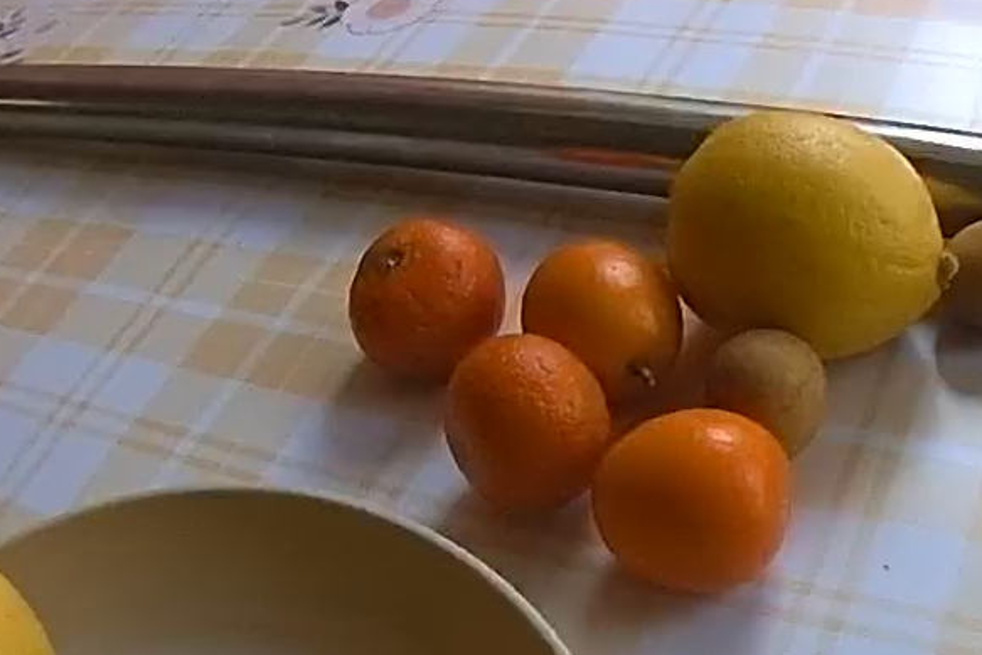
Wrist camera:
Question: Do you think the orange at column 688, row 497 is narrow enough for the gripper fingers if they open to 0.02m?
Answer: nope

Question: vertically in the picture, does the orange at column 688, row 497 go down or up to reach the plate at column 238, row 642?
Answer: down

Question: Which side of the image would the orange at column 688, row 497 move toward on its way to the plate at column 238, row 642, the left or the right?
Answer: left

